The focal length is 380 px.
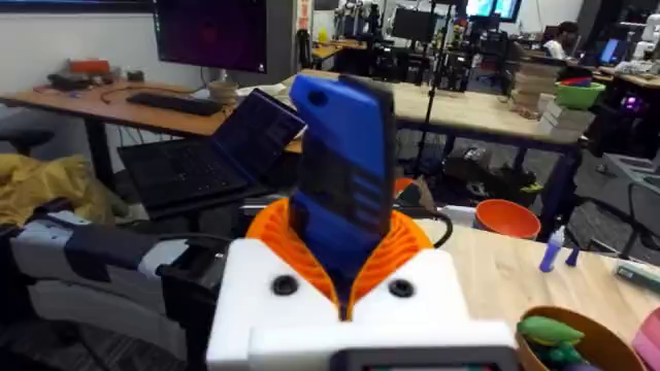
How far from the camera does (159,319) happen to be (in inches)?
14.59

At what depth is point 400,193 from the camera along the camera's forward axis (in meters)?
1.06

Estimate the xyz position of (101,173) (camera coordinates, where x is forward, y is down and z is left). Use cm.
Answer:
(225.4, -3.9, 139.4)

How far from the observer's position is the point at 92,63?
1940mm

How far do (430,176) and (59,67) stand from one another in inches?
97.60

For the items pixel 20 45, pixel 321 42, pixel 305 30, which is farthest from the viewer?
pixel 321 42

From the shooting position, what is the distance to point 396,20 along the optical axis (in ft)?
15.57

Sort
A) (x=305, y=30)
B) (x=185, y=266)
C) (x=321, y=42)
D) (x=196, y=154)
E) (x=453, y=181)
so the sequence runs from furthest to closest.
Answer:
(x=321, y=42)
(x=305, y=30)
(x=453, y=181)
(x=196, y=154)
(x=185, y=266)

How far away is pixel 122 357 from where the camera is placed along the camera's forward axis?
1.44m

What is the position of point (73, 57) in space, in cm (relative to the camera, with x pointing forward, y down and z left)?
(192.8, -63.1, 133.5)

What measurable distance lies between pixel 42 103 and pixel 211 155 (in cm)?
120.0

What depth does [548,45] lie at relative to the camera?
4.65 m

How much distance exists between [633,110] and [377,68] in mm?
2958

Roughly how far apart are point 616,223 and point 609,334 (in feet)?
8.72

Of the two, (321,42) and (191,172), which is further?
(321,42)

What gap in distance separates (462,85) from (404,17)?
7.754ft

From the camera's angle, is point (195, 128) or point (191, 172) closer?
point (191, 172)

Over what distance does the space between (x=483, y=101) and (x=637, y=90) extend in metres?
2.55

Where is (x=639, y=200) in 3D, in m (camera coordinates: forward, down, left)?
(2.260, 0.122, -1.831)

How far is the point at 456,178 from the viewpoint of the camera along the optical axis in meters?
3.03

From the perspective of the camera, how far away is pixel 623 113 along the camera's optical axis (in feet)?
12.78

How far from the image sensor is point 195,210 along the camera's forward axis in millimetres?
782

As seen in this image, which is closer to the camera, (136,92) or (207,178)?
(207,178)
